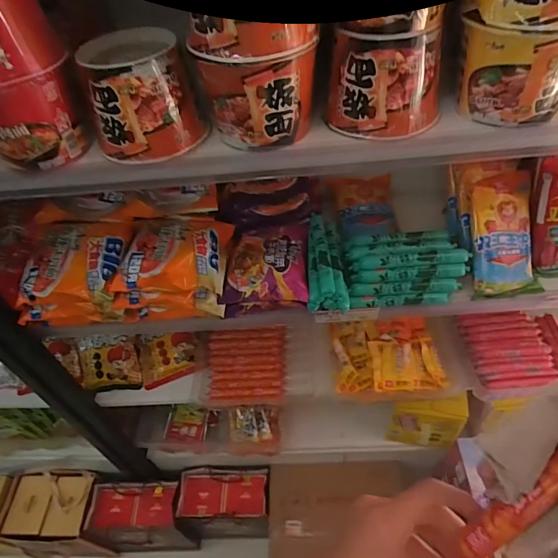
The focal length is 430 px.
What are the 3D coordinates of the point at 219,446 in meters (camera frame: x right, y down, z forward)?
(-0.170, 0.481, 1.223)

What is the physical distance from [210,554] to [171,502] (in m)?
0.37

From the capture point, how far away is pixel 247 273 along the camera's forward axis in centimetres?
69.3

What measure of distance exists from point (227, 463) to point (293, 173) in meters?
0.90

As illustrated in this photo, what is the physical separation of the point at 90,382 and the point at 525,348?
3.092 feet

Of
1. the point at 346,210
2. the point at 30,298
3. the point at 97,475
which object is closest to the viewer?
the point at 30,298

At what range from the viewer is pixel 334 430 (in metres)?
1.20

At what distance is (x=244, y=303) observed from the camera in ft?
2.27

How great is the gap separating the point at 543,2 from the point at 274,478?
119.8cm

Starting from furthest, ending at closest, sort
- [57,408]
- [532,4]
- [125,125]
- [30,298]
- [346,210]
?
[57,408] → [346,210] → [30,298] → [125,125] → [532,4]

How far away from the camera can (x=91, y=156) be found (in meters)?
0.53

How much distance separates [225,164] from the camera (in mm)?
580

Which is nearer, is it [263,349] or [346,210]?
[346,210]

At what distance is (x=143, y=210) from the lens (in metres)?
0.73

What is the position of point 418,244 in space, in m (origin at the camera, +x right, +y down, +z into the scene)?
(0.230, -0.058, 0.703)

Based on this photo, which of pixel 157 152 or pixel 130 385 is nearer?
pixel 157 152

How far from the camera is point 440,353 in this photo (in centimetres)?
102.7

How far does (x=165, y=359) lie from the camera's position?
0.99m

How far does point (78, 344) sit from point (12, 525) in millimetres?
698

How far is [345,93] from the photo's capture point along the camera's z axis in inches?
19.25

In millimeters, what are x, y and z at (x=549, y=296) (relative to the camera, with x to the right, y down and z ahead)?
(449, 29, 707)

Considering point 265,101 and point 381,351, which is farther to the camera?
point 381,351

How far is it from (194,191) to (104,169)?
193 millimetres
